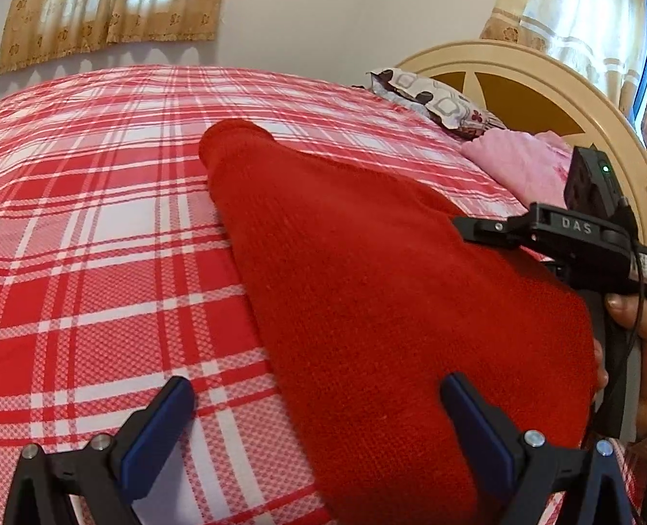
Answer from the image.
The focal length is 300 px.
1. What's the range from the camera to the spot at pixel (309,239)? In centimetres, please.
13.6
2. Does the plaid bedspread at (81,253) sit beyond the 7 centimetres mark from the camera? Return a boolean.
True
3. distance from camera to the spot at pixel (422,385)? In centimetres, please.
10.1
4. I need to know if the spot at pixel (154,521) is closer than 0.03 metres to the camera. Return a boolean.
False
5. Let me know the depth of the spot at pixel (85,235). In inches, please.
5.6
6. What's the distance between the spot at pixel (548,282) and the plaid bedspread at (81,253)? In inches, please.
11.9
